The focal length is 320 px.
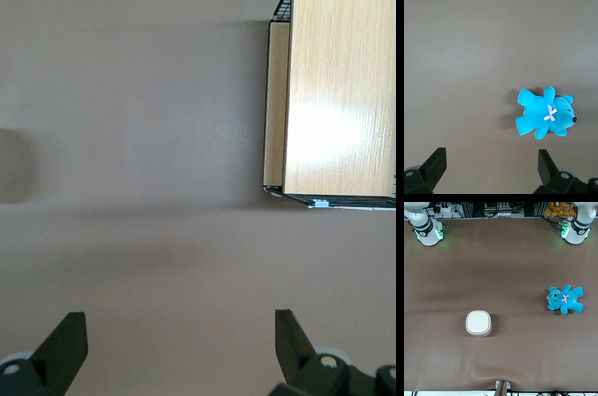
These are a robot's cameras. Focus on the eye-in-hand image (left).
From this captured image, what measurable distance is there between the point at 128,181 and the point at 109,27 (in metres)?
0.278

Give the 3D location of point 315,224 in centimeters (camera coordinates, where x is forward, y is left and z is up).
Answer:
(60.4, -22.4, -5.0)

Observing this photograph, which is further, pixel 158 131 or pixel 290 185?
pixel 158 131

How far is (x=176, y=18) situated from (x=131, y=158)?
26.2cm

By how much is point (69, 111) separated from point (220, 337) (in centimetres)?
52.0

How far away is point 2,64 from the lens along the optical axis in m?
0.579

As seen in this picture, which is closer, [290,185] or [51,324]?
[290,185]

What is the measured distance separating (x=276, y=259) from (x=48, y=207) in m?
0.445

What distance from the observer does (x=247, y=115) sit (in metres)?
0.585

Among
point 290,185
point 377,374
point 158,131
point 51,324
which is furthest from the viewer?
point 51,324

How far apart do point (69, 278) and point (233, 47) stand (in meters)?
0.532

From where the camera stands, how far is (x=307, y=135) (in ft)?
1.412

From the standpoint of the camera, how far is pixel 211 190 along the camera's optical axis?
23.60 inches

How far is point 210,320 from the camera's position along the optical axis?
625 mm

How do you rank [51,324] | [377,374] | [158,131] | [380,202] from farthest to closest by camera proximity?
[51,324] → [158,131] → [380,202] → [377,374]

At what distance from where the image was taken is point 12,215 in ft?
1.994

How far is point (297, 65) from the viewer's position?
421mm

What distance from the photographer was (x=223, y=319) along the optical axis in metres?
0.625

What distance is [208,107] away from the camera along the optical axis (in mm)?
584

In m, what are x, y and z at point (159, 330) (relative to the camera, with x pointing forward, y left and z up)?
(0.628, 0.076, -0.261)

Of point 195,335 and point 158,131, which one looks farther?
point 195,335

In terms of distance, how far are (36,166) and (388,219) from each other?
0.676 metres

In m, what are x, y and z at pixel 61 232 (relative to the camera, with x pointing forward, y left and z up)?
(0.610, 0.259, -0.065)
